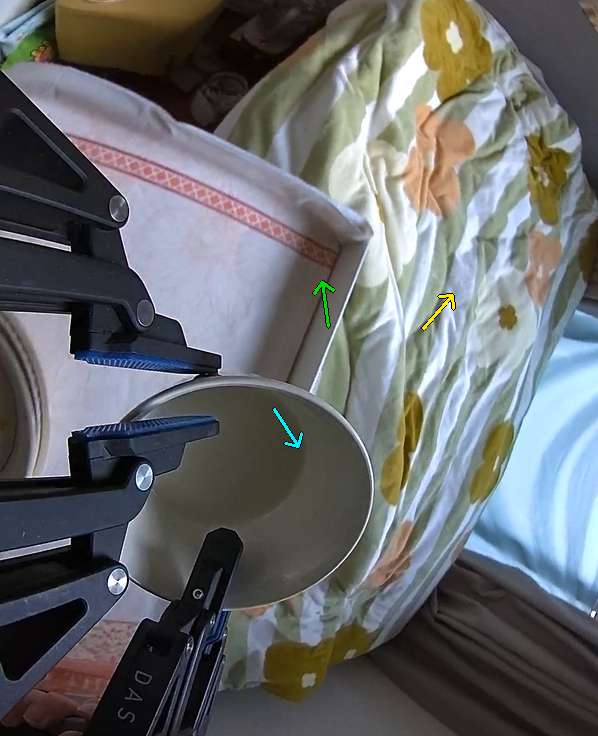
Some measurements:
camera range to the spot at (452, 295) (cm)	66
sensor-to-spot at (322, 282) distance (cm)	30
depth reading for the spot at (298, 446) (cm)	16
